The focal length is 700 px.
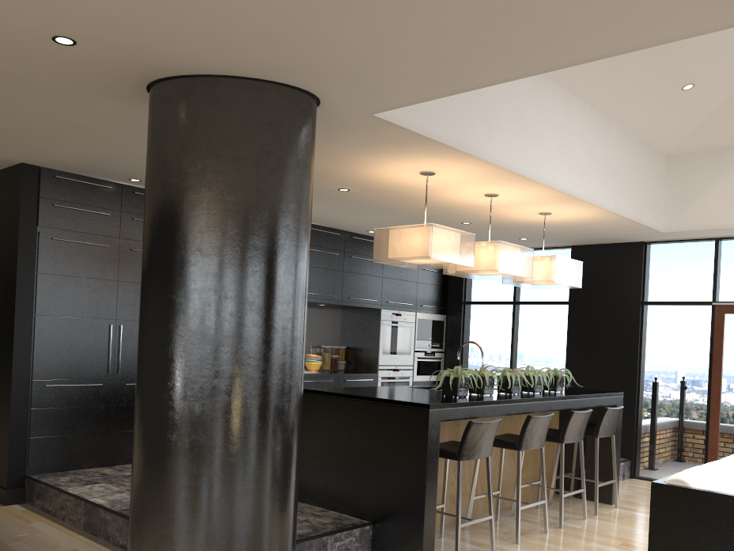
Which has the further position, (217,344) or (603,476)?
(603,476)

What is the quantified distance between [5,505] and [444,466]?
3481 millimetres

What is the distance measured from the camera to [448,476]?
552 cm

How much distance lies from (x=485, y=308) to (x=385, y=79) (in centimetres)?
641

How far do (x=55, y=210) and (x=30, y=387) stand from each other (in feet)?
4.81

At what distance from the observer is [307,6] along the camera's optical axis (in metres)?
2.80

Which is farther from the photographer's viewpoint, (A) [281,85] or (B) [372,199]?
(B) [372,199]

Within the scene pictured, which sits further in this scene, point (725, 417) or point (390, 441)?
point (725, 417)

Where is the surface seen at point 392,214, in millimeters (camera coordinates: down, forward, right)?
(-614, 7164, 259)

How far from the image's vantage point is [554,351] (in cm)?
883

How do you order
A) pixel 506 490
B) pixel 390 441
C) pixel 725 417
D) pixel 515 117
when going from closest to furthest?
pixel 390 441 < pixel 515 117 < pixel 506 490 < pixel 725 417

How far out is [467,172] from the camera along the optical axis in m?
5.32

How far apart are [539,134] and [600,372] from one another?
385 centimetres

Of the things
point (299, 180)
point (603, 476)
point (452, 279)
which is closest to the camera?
point (299, 180)

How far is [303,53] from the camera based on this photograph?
10.7 feet

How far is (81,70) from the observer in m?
3.57

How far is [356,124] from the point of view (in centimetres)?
426

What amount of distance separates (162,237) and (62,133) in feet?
5.65

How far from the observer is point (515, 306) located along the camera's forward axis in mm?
9217

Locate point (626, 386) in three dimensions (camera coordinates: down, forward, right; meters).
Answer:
(1.29, 8.08, 3.02)

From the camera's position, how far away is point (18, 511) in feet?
17.1

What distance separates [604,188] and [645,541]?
120 inches

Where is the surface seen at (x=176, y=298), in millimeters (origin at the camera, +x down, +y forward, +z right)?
(117, 3487, -953)
